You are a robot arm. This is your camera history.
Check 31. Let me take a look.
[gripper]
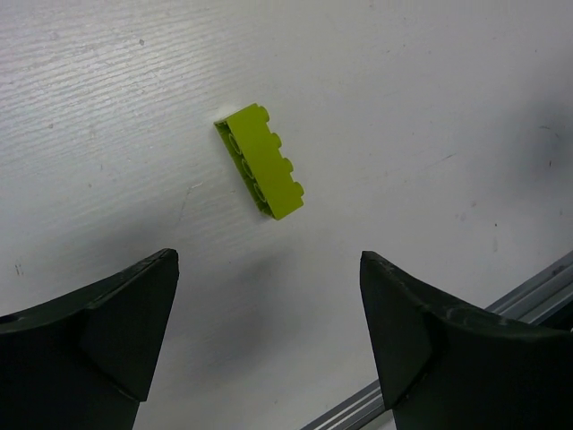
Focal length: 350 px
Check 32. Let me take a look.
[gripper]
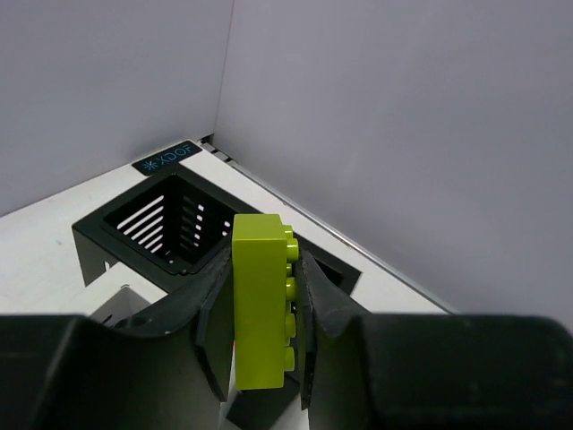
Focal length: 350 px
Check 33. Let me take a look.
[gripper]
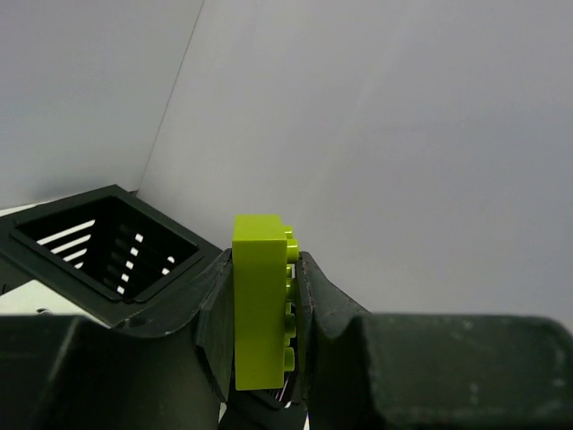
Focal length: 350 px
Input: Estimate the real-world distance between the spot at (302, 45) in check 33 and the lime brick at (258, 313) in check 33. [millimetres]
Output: ~392 millimeters
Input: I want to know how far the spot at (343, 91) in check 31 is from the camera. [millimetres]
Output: ~238 millimeters
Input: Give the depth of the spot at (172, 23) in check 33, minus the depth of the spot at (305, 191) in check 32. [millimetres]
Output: -120 millimeters
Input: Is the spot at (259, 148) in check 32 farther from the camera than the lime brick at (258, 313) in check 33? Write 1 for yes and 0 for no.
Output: 1
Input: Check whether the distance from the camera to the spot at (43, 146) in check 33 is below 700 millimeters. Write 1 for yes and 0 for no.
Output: 1
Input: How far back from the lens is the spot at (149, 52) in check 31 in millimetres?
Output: ~191 millimeters
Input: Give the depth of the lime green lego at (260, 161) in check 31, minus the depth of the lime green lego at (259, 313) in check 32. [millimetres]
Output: 62 millimeters
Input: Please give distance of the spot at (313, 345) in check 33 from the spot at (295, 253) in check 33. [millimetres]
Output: ~65 millimeters
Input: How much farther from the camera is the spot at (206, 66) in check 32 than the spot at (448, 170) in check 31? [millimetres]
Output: 225 millimeters
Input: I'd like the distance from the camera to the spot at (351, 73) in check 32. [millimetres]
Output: ~437 millimeters
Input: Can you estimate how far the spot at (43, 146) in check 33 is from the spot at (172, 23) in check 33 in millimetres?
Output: ~215 millimeters
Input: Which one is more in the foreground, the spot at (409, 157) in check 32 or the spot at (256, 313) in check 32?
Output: the spot at (256, 313) in check 32
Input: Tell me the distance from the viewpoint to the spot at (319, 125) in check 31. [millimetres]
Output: ~236 millimeters
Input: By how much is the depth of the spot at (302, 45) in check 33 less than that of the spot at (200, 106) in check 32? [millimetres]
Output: 116 millimeters
